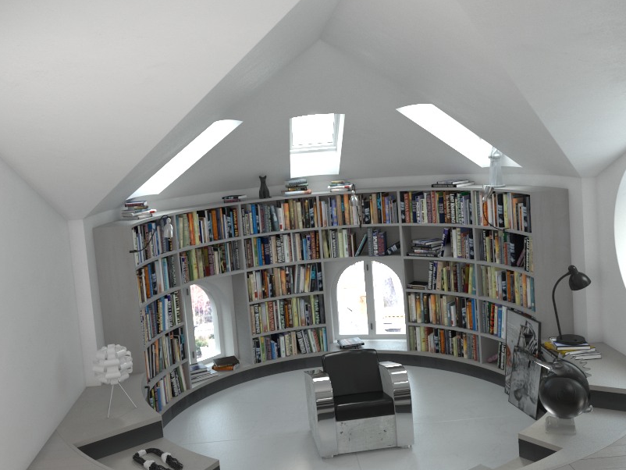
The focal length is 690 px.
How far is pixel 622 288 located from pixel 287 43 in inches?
138

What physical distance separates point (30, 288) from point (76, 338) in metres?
1.16

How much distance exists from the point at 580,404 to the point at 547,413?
505 millimetres

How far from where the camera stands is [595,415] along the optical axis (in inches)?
206

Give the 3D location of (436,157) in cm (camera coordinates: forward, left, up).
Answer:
(752, -134, 84)

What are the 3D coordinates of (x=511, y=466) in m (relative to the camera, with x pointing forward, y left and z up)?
(4.91, -1.37, -1.59)

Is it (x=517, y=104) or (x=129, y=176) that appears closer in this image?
(x=517, y=104)

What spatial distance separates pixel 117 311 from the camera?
6265 millimetres

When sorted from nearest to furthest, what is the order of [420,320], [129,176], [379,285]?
[129,176]
[420,320]
[379,285]

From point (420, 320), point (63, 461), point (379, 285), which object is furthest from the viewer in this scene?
point (379, 285)

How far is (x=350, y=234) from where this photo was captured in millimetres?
8161

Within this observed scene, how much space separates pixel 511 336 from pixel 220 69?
4.51 meters

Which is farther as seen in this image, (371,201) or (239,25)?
(371,201)

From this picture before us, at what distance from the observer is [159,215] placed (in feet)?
22.7

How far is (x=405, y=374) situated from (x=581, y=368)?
1568 mm

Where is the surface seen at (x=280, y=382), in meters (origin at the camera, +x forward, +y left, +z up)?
(7.84, 0.37, -1.66)

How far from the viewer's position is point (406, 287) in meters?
8.01

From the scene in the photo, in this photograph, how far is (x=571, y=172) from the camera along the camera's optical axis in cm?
608

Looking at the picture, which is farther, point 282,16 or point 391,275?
point 391,275

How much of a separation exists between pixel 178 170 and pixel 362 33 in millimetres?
2841

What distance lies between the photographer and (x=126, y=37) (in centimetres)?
328

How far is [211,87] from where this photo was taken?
3856 mm

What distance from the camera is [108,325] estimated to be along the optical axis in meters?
6.28
